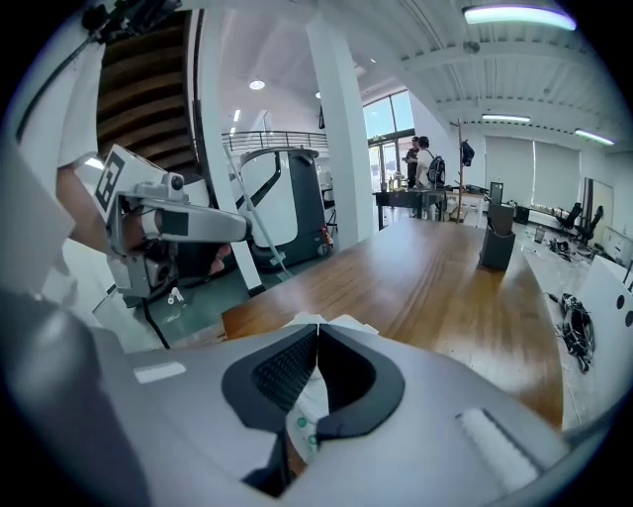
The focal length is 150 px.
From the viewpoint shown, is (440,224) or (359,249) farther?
(440,224)

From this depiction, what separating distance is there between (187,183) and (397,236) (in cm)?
165.0

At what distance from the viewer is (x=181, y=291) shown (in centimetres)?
115.7

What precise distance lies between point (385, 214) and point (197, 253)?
5.613ft

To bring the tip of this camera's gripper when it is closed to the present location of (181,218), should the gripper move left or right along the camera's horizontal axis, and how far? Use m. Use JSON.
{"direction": "left", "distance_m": 0.110}

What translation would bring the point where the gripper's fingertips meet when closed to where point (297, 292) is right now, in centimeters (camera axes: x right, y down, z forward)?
(-4.3, 4.3, 22.8)

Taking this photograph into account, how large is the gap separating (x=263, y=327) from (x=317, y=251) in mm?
1211

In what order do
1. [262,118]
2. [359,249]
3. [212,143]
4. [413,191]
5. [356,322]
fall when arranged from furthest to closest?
[262,118] > [413,191] > [212,143] > [359,249] > [356,322]

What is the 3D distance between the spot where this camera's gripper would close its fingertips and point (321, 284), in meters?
0.25

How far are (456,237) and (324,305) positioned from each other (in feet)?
1.98

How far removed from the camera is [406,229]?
628 mm

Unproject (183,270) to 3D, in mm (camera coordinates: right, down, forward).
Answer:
(-163, 24, 142)

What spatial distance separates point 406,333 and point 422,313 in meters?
0.06

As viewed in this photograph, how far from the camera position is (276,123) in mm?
5292

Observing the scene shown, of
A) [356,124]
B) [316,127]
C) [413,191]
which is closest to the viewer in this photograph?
[356,124]

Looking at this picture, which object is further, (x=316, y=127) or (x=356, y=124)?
(x=316, y=127)

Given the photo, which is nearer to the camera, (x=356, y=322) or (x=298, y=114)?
(x=356, y=322)

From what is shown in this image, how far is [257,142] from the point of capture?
212.55 inches

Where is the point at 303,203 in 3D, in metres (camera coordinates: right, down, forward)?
(-0.138, -0.418, 1.272)

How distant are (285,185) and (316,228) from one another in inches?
18.79

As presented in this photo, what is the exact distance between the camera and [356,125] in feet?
2.79

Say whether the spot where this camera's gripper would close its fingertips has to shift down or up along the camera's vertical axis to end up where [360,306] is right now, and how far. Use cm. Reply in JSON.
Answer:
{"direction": "down", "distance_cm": 5.2}

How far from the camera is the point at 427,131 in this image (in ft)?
11.69

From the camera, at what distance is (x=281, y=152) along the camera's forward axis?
1.06 meters

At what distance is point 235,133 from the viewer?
4753mm

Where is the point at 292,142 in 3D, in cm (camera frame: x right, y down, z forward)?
(-126.6, -517.9, 612.2)

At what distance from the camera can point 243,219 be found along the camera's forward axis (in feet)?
0.41
